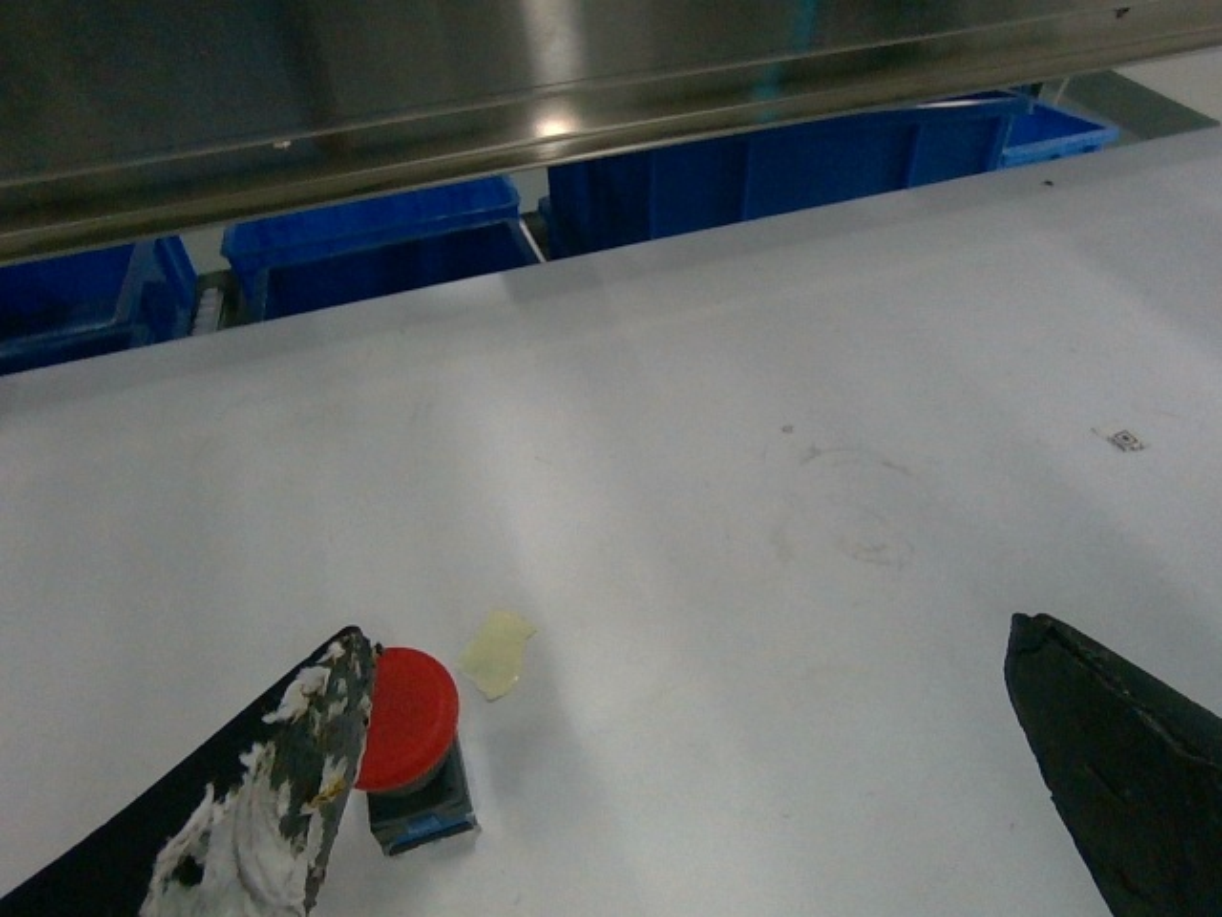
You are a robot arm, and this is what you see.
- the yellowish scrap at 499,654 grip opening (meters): 0.023
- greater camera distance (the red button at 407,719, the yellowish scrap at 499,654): yellowish scrap
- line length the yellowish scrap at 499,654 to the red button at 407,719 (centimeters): 9.2
